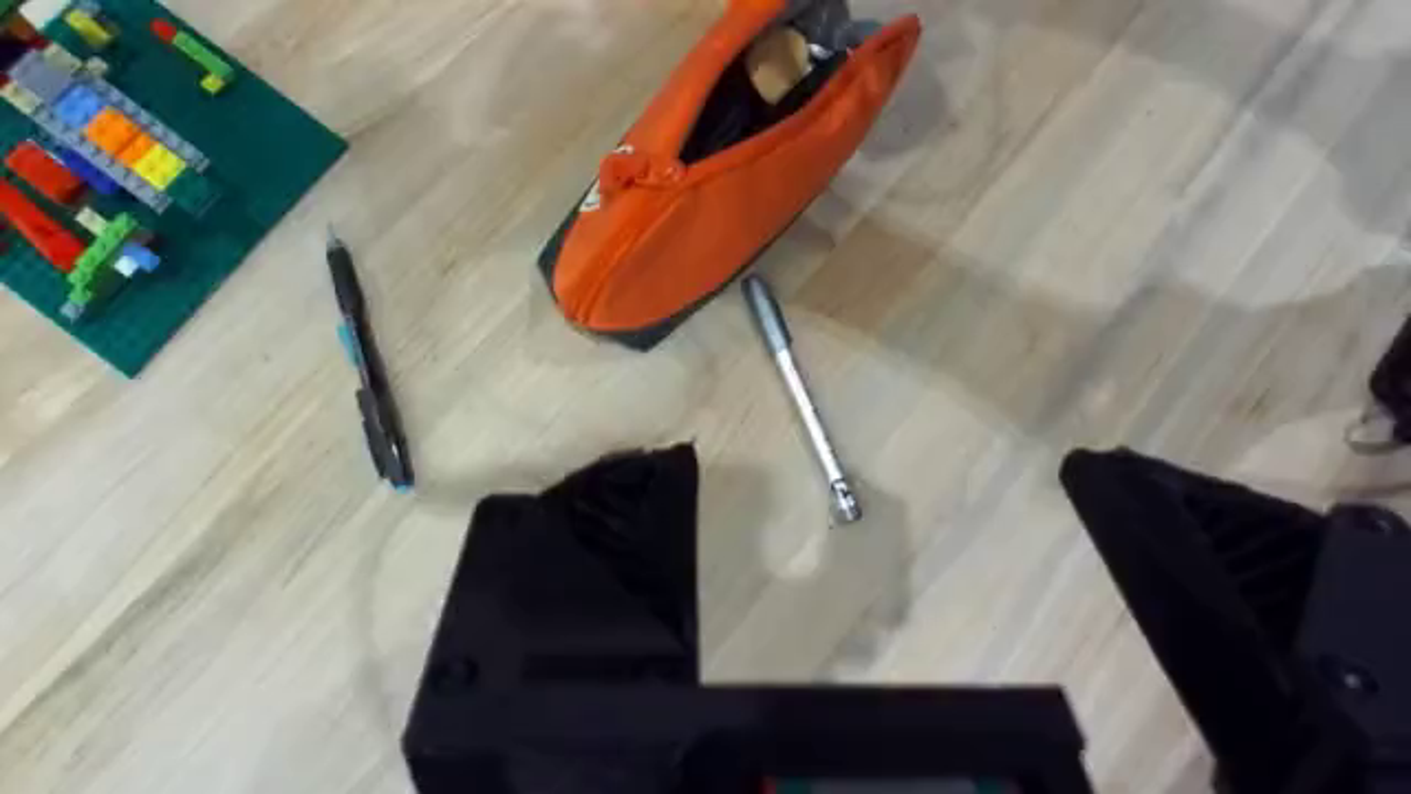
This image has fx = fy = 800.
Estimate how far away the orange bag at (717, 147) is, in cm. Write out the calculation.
Real size ≈ 8.7 cm
Opposite edges: (656, 97), (797, 213)
Size in pixels = √((797 - 656)² + (213 - 97)²) = 183 px
Depth = focal length × real size / size in pixels = 800 × 8.7 / 183 = 38.0 cm
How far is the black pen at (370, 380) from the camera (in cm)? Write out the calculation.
Real size ≈ 14.3 cm
Opposite edges: (331, 229), (399, 490)
Size in pixels = √((399 - 331)² + (490 - 229)²) = 270 px
Depth = focal length × real size / size in pixels = 800 × 14.3 / 270 = 42.4 cm
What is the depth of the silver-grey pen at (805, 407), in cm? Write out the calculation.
Real size ≈ 13.9 cm
Opposite edges: (753, 277), (850, 520)
Size in pixels = √((850 - 753)² + (520 - 277)²) = 262 px
Depth = focal length × real size / size in pixels = 800 × 13.9 / 262 = 42.4 cm
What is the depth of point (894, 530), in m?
0.428
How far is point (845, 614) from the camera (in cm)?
41.8
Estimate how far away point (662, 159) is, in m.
0.343
